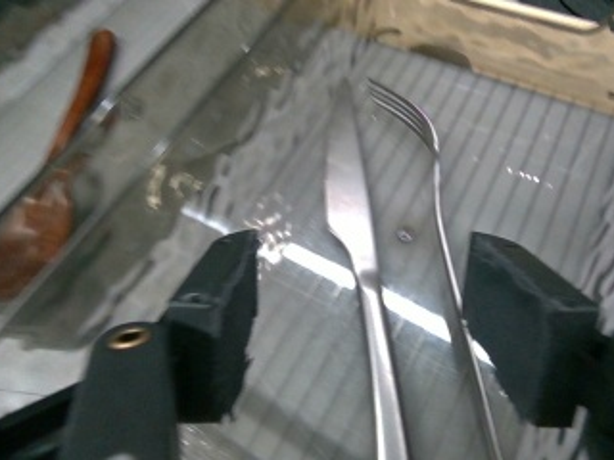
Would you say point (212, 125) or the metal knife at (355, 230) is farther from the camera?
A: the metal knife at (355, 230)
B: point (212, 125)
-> A
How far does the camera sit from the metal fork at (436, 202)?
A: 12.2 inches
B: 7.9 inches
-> B
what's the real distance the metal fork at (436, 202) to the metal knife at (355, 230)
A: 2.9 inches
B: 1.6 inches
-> B
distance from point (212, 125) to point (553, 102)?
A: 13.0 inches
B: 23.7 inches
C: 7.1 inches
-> C
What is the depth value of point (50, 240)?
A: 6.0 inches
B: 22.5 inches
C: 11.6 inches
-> A
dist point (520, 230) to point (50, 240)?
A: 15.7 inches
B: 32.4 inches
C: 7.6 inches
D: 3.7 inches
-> C
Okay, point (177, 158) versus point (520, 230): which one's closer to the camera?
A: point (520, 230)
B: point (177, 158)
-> B
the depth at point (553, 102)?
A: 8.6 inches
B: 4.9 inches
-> A
